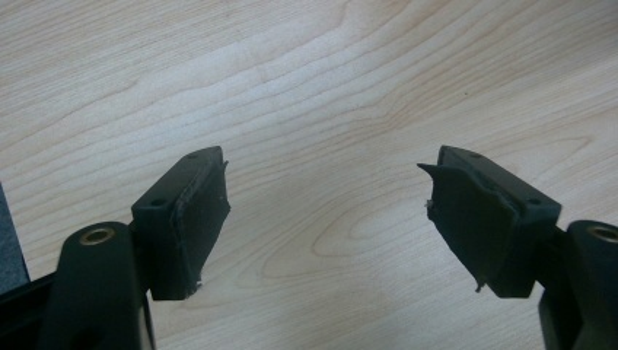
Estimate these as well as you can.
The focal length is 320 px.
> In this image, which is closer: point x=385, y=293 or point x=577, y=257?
point x=577, y=257
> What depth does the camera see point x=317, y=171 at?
0.179 m
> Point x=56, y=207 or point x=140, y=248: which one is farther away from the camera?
point x=56, y=207
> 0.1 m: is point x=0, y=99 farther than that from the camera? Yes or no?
yes
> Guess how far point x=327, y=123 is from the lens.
0.182 m
